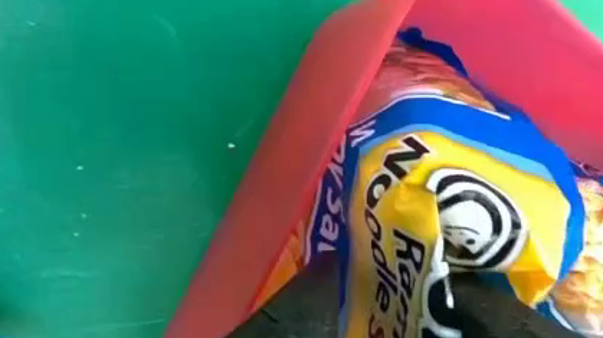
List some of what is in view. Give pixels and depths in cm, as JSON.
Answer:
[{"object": "blue-edged packet", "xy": [492, 227], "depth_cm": 8.1}, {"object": "red bin", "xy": [274, 156], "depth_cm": 13.7}]

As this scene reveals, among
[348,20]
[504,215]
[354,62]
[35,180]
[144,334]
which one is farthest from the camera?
[144,334]

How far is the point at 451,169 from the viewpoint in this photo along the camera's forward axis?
8.4 centimetres

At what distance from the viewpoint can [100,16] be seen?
0.452 feet

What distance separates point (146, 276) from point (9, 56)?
0.251ft

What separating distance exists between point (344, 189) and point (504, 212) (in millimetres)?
32

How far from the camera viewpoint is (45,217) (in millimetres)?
149

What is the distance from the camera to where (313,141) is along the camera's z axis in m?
0.11

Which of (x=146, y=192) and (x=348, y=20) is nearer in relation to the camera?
(x=348, y=20)

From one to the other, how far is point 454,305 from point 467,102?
43 millimetres

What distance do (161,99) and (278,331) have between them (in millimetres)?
100

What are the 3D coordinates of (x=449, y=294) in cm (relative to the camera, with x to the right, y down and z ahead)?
(2.5, 2.1, 7.7)

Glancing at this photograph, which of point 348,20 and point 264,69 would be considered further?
point 264,69

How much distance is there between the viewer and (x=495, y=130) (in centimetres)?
9.3

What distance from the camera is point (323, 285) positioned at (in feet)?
0.28

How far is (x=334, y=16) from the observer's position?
0.14m

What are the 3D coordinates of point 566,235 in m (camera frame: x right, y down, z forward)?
(0.052, 0.013, 0.087)

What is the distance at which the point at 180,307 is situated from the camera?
6.59 inches
